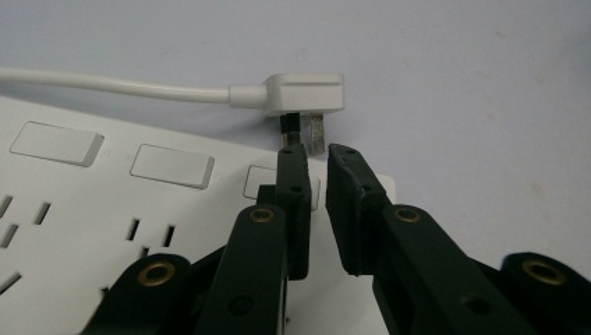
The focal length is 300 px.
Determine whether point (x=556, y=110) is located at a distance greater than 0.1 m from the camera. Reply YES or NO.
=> YES
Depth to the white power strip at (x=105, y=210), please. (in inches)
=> 4.3 in
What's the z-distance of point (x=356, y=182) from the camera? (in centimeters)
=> 7.9 cm
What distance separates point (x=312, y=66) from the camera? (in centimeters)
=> 17.8 cm
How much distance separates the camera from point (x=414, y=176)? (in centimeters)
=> 16.0 cm
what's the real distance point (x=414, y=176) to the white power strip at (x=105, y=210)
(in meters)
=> 0.143 m
